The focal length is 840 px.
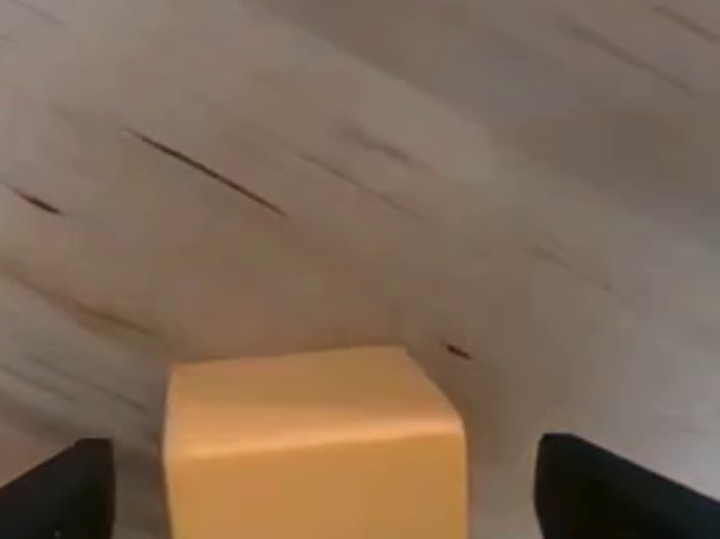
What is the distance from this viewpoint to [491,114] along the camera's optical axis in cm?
11.4

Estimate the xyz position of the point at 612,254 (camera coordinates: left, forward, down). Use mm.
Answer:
(-34, 121, -2)

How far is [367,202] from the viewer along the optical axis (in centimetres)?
11.3

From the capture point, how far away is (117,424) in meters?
0.110

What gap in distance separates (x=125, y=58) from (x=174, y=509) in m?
0.055

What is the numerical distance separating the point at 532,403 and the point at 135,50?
7.3 cm

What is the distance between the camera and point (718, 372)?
12.8cm

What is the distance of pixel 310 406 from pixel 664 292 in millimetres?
58

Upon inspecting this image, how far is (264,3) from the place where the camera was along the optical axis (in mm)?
105

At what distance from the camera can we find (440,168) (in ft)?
0.373

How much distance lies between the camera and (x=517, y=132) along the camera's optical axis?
0.378ft

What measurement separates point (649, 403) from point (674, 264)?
21 millimetres

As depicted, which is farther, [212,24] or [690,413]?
[690,413]

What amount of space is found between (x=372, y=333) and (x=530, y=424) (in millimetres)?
27

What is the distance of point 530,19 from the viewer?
4.45 inches

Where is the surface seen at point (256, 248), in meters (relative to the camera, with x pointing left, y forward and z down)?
(0.014, 0.110, -0.003)

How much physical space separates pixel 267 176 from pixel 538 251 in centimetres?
3.9

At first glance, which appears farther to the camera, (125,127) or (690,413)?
(690,413)

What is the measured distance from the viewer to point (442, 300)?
117 millimetres

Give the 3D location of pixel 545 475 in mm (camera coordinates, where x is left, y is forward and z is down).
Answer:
(-23, 105, 26)
